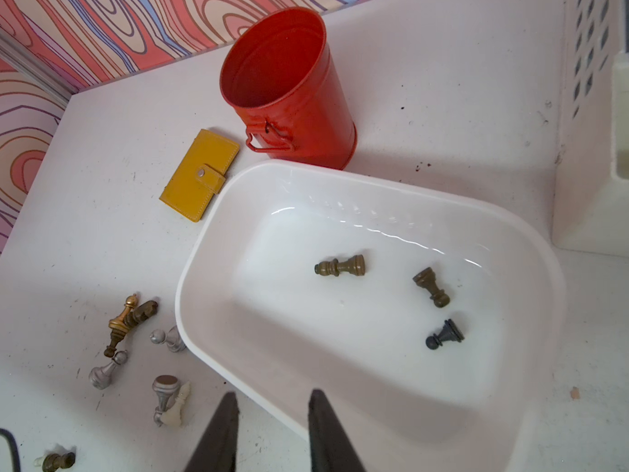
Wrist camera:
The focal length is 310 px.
<question>Which side, left or right, should the arm veer to deliberately nudge the black pawn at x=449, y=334?</question>
<answer>right</answer>
<question>If the black pawn were pushed toward the right edge of the photo, would it get horizontally farther from the red cylindrical metal cup?</question>
<answer>yes</answer>
